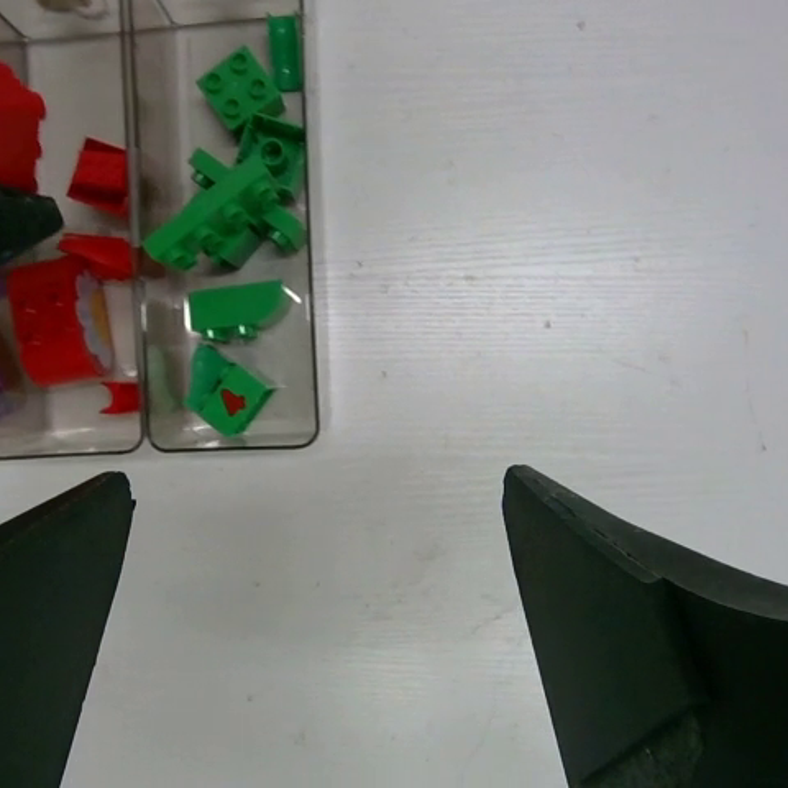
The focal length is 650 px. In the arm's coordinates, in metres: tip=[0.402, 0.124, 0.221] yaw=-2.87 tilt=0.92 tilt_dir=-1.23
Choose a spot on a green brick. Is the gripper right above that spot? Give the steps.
Green brick: at (238, 89)
Spot straight below the gripper: (359, 449)
Error right in the image ≈ -0.057 m
Error up in the image ≈ 0.180 m
Image right, in the arm's axes = (cos(yaw), sin(yaw)) = (cos(-2.87), sin(-2.87)) = (-0.963, -0.268)
Image up, in the arm's axes = (-sin(yaw), cos(yaw)) = (0.268, -0.963)
Move = error right × image right + error up × image up = -0.057 × (-0.963, -0.268) + 0.180 × (0.268, -0.963) = (0.103, -0.158) m
New position = tip + move = (0.402, 0.124) + (0.103, -0.158) = (0.505, -0.034) m
Length of the move = √(0.103² + (-0.158)²) = 0.189 m
Lined up (within 0.02 m)? 0.189 ≥ 0.02, so no
